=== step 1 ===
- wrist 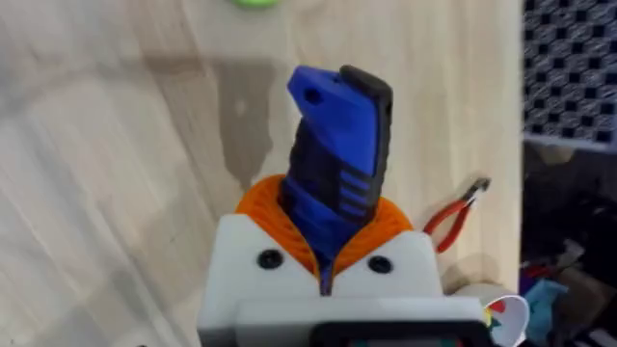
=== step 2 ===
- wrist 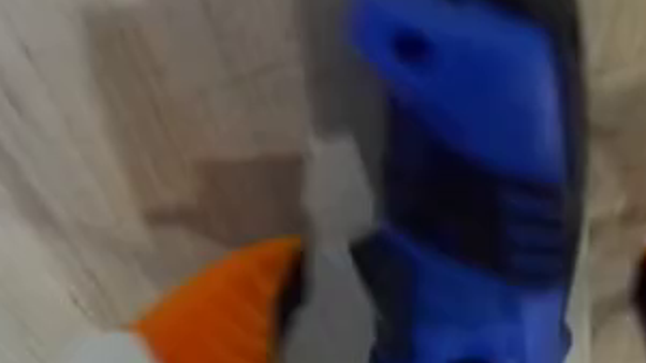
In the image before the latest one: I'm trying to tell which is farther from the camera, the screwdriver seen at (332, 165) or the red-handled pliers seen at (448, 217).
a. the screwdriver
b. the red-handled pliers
b
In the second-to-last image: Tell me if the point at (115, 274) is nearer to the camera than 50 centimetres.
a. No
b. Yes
b
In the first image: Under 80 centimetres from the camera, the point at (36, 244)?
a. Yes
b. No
a
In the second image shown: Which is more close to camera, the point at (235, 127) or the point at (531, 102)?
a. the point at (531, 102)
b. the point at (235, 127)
a
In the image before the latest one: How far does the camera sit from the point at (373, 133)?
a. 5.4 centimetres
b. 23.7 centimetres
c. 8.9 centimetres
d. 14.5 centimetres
d
